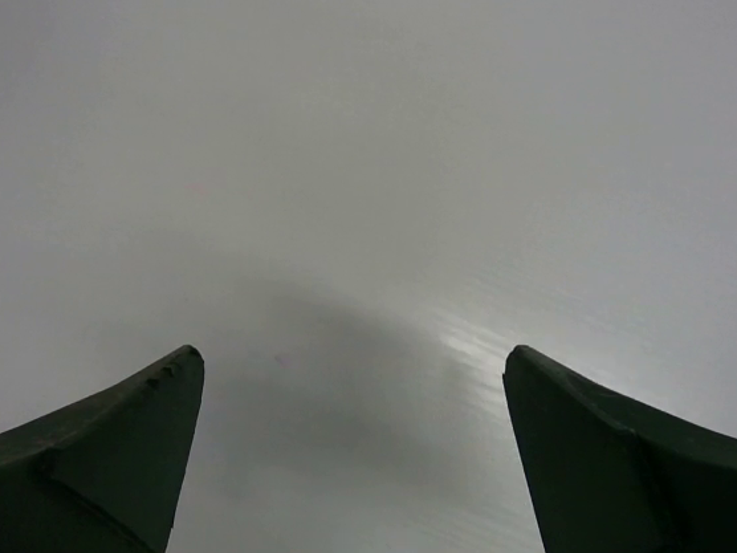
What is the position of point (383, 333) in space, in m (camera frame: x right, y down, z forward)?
(0.008, 0.029, 0.270)

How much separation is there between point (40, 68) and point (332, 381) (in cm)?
25.9

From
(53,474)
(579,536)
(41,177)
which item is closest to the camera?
(53,474)

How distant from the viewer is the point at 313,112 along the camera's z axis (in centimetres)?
29.3

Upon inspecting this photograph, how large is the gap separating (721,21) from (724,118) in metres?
0.057

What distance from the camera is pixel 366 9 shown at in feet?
0.989

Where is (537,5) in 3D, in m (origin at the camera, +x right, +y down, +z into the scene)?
(0.096, -0.153, 0.295)

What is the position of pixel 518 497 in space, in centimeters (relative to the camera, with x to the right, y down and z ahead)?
(7.3, 10.7, 25.2)

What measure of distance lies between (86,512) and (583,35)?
31.6 centimetres

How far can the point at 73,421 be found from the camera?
0.090 m

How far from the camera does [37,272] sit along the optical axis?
0.947 ft

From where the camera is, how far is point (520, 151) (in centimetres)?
28.1

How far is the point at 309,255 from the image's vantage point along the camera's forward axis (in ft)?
0.916

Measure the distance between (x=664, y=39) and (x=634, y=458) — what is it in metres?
0.287

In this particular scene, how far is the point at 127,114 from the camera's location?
30.1 cm

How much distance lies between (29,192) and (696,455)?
1.112ft

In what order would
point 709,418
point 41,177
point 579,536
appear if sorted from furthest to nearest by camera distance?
1. point 41,177
2. point 709,418
3. point 579,536

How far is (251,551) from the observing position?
0.840 ft

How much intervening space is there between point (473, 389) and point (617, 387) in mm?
70

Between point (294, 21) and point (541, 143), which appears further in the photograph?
point (294, 21)

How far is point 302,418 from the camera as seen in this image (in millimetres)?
265

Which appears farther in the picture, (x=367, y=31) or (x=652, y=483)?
(x=367, y=31)

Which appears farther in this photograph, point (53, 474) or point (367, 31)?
point (367, 31)
